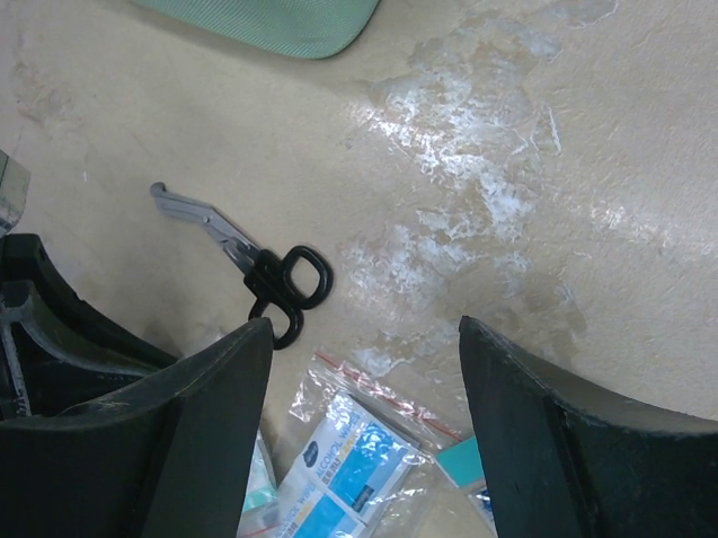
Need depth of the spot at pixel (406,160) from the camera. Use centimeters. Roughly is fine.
22cm.

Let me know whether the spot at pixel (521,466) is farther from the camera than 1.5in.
Yes.

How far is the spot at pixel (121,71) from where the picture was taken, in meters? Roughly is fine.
0.31m.

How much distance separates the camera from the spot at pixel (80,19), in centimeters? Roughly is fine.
33cm.

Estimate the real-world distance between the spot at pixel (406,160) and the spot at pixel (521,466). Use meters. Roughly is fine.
0.16m.

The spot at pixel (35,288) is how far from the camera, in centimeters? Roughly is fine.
19cm.

